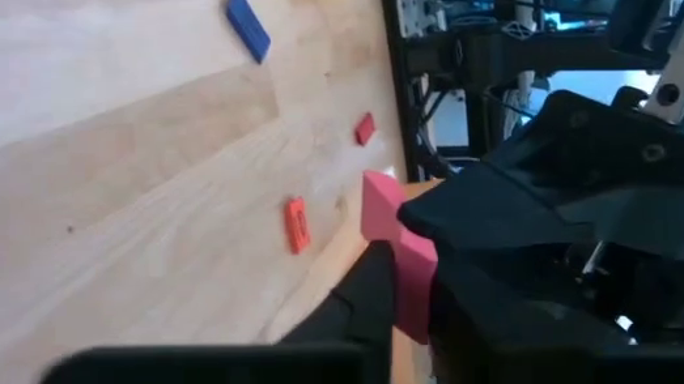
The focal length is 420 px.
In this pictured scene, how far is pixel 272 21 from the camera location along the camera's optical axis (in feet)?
1.104

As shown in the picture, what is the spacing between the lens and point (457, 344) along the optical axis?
7.4 cm

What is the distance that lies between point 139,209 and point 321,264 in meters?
0.207

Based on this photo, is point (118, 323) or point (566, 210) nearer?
point (566, 210)

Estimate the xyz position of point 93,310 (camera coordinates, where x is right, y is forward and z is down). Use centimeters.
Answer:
(-12.0, 21.2, 5.7)

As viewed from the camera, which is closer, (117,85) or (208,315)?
(117,85)

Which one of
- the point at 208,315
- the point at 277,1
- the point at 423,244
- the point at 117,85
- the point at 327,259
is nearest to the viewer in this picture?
the point at 423,244

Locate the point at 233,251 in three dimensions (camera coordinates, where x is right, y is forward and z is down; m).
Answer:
(-0.075, 0.301, 0.041)

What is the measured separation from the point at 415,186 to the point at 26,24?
482mm

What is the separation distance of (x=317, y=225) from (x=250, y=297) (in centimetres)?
10.7

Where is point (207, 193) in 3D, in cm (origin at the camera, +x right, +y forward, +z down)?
(-8.6, 27.8, 0.1)

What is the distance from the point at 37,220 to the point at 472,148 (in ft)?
3.273

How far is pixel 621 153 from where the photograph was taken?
117 millimetres

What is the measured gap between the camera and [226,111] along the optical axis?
29.3 centimetres

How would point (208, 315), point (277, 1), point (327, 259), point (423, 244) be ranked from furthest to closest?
point (327, 259) → point (277, 1) → point (208, 315) → point (423, 244)

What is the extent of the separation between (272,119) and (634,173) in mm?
270

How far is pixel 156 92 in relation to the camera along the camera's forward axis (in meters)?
0.242

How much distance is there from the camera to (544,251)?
13.8cm

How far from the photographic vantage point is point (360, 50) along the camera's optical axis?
0.483 m

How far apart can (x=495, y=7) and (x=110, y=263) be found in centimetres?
91.7

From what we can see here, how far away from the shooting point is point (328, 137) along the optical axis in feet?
1.385

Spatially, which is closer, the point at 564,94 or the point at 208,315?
the point at 564,94

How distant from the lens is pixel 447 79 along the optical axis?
0.586 meters
